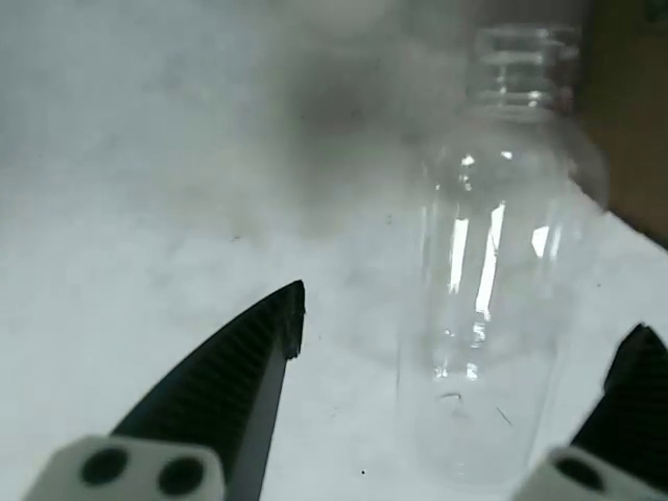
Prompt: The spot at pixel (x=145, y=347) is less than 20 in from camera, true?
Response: Yes

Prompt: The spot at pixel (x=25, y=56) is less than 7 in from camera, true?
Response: Yes

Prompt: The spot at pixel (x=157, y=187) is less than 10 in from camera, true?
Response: Yes

